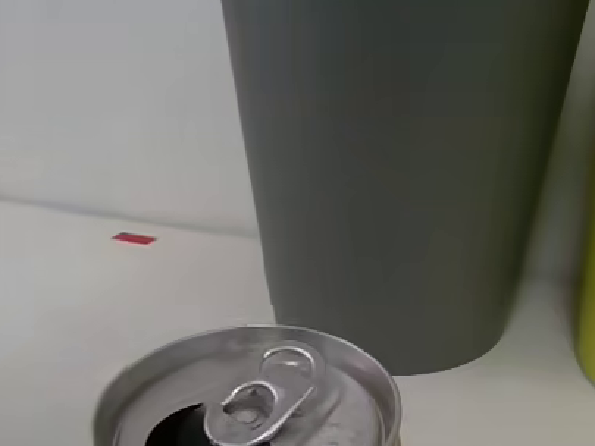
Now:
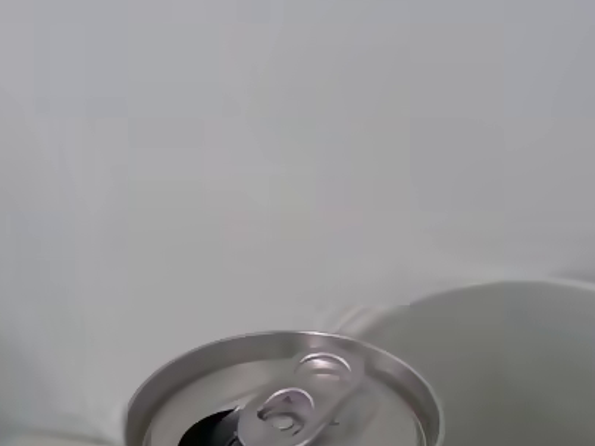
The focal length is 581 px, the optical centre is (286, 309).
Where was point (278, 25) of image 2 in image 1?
out of view
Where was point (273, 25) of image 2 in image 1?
out of view
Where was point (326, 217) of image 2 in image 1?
out of view
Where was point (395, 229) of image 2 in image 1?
out of view
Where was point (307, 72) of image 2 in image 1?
out of view
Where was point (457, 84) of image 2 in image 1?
out of view
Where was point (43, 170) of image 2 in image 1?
out of view
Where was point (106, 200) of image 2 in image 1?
out of view
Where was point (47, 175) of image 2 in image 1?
out of view
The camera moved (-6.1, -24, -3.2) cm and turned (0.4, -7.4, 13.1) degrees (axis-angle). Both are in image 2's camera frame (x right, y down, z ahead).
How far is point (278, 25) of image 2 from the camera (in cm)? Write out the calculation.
In image 1: out of view, so can't triangulate
Depth by eye ≈ 39.1 cm
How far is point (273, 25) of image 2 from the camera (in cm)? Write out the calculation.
In image 1: out of view, so can't triangulate
Depth by eye ≈ 39.2 cm
